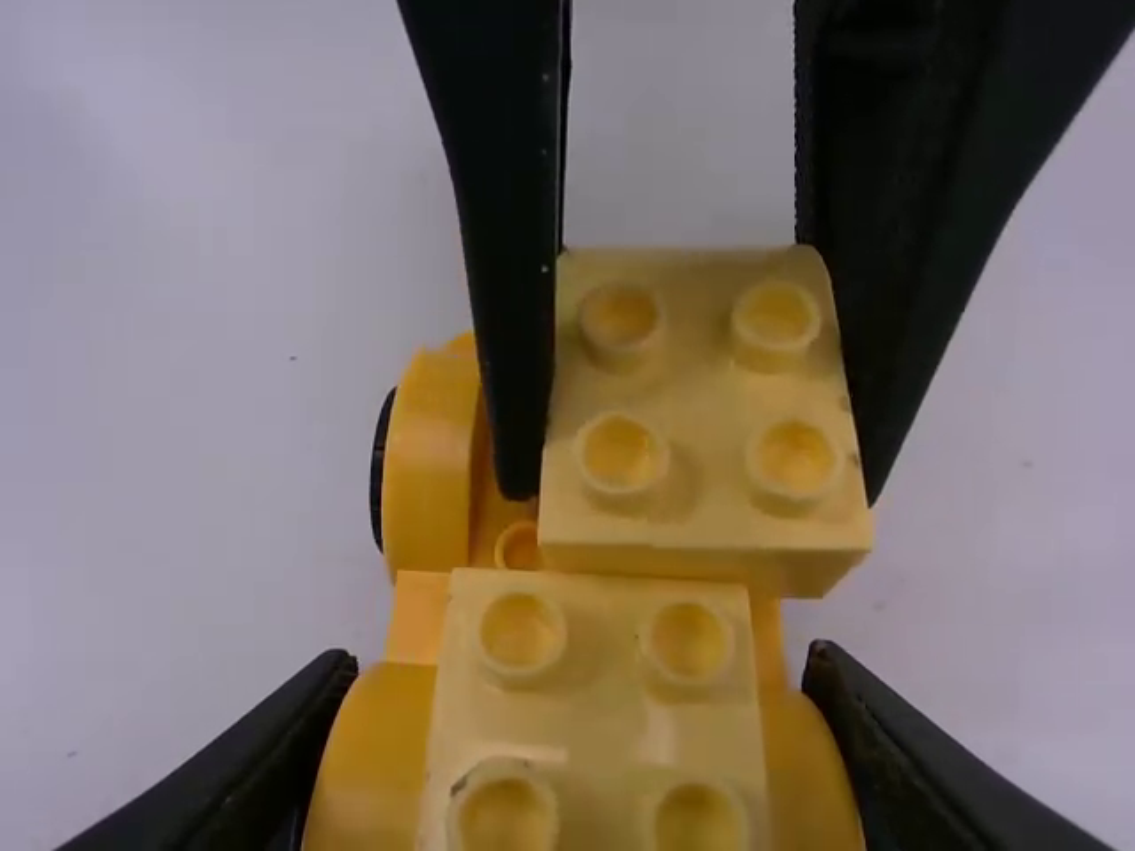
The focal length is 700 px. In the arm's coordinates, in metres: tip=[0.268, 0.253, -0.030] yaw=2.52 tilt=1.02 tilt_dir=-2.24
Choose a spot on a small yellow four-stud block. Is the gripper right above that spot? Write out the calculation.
Small yellow four-stud block: pixel (696, 428)
Spot straight below the gripper: (574, 688)
Gap right in the image ~ 0.009 m
Gap up in the image ~ 0.016 m
Image right, in the arm's axes = (cos(yaw), sin(yaw)) = (cos(2.52), sin(2.52)) = (-0.813, 0.582)
Image up, in the arm's axes = (-sin(yaw), cos(yaw)) = (-0.582, -0.813)
Move = gap right * image right + gap up * image up = 0.009 * (-0.813, 0.582) + 0.016 * (-0.582, -0.813) = (-0.017, -0.008) m
New position = tip + move = (0.268, 0.253) + (-0.017, -0.008) = (0.251, 0.245) m
Length of the move = sqrt((-0.017)**2 + (-0.008)**2) = 0.019 m
Lined up (within 0.02 m)? 0.019 < 0.02, so yes
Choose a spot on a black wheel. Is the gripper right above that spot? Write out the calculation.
Black wheel: pixel (376, 476)
Spot straight below the gripper: (574, 688)
Gap right in the image ~ -0.027 m
Gap up in the image ~ 0.022 m
Image right, in the arm's axes = (cos(yaw), sin(yaw)) = (cos(2.52), sin(2.52)) = (-0.813, 0.582)
Image up, in the arm's axes = (-sin(yaw), cos(yaw)) = (-0.582, -0.813)
Move = gap right * image right + gap up * image up = -0.027 * (-0.813, 0.582) + 0.022 * (-0.582, -0.813) = (0.009, -0.034) m
New position = tip + move = (0.268, 0.253) + (0.009, -0.034) = (0.277, 0.219) m
Length of the move = sqrt(0.009**2 + (-0.034)**2) = 0.035 m
Lined up (within 0.02 m)? 0.035 >= 0.02, so no
